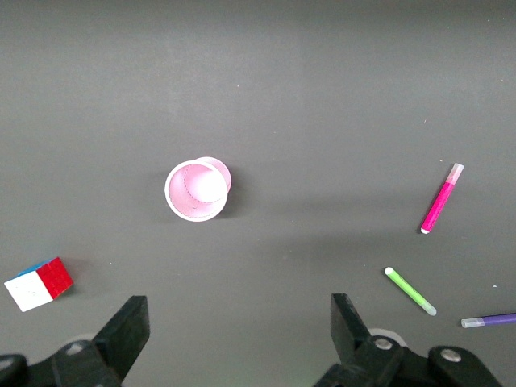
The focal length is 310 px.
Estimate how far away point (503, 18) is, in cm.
48.9
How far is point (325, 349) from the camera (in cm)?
61.5
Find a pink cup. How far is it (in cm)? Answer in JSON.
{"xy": [195, 189], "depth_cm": 54.4}
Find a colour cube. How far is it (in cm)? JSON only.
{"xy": [39, 283], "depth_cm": 52.4}
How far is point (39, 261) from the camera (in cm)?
57.7
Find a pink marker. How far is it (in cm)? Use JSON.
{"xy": [441, 198], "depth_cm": 54.1}
